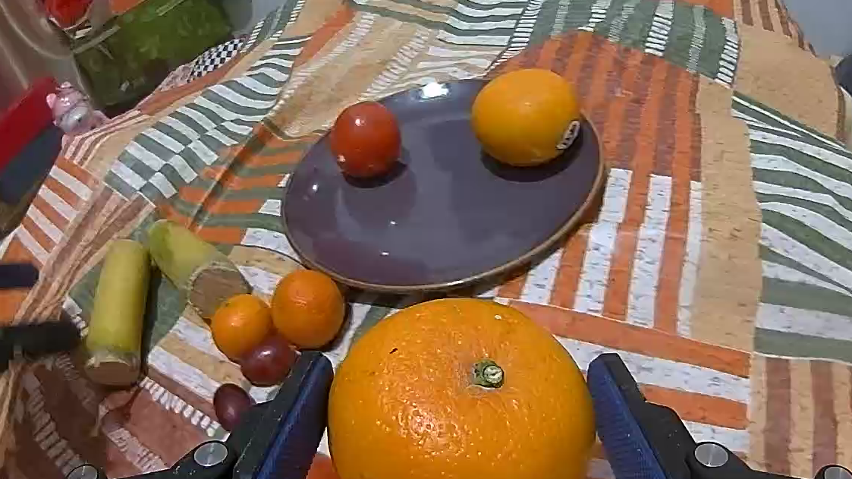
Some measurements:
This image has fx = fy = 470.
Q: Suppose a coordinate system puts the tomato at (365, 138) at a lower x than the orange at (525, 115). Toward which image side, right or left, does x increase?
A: right
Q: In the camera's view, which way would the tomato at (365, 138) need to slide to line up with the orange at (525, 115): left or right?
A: right
